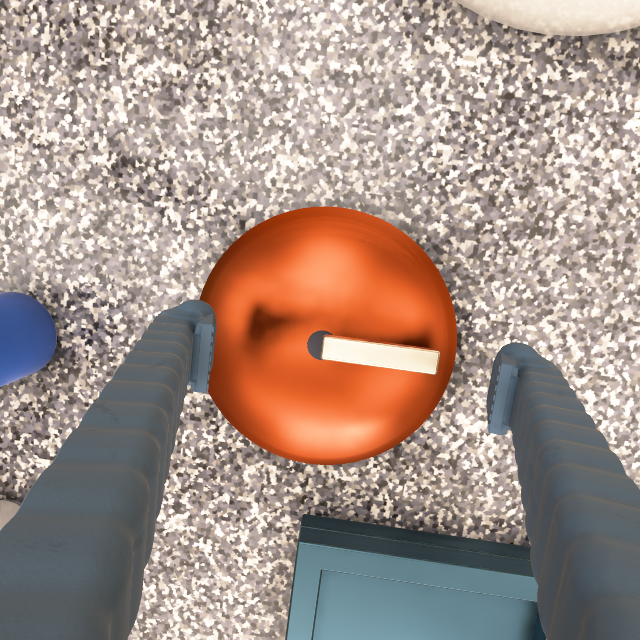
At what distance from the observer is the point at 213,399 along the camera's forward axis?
1.187 feet

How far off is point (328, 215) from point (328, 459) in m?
0.168

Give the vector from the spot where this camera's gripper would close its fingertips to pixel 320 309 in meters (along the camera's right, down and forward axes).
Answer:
(-0.018, -0.031, 0.030)

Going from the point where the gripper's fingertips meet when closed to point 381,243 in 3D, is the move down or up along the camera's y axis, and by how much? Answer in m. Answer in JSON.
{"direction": "up", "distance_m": 0.074}

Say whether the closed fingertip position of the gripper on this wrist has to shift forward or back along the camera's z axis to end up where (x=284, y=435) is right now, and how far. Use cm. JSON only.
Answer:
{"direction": "forward", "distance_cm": 5.3}

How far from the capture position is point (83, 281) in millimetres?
378

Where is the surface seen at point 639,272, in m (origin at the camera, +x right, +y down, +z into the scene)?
(0.220, -0.033, 0.352)

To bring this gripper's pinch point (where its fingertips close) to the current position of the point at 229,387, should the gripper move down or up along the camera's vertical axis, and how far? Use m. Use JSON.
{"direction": "down", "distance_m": 0.022}

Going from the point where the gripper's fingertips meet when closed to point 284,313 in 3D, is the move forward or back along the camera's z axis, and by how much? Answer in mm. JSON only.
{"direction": "forward", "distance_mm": 33}

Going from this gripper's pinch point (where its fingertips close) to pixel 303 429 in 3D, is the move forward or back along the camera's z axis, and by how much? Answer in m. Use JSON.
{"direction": "forward", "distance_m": 0.050}

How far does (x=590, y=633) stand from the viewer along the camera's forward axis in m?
0.084

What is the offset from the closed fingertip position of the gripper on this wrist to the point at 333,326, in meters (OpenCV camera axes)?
(-0.009, -0.020, 0.031)

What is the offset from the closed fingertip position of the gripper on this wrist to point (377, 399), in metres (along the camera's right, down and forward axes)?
(0.020, 0.029, 0.041)

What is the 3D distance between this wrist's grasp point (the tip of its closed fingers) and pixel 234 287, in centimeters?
9.6

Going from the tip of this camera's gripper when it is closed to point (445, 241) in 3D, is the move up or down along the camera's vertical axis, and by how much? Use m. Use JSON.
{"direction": "up", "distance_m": 0.079}

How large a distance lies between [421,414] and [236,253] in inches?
6.52

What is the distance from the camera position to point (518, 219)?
352mm

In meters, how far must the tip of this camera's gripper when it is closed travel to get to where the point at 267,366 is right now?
0.067

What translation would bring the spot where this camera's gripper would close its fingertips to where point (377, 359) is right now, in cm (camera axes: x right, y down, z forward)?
(1.8, 0.1, 2.5)

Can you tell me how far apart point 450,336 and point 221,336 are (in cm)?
15.4
